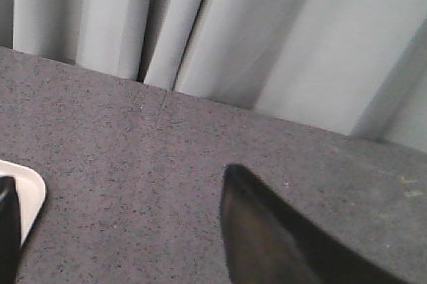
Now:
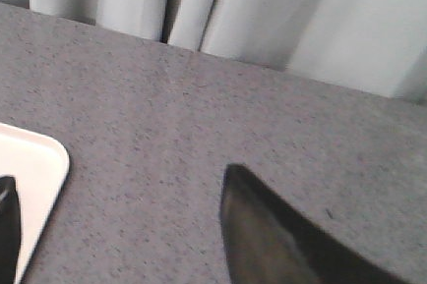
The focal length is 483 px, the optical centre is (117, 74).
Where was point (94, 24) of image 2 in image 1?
[74, 63]
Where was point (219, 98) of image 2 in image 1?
[191, 134]
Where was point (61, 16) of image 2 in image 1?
[42, 55]
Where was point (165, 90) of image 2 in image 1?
[140, 126]
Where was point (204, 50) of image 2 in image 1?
[177, 90]
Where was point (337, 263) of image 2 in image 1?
on the gripper
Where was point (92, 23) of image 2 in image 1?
[72, 62]
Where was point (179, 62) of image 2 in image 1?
[154, 100]
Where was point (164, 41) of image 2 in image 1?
[140, 81]
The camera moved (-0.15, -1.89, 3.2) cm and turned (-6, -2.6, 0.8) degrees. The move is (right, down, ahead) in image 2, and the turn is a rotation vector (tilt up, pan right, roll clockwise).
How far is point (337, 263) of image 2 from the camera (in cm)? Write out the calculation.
Match in image 1: it moves with the camera, so can't triangulate
Depth ≈ 7.3 cm
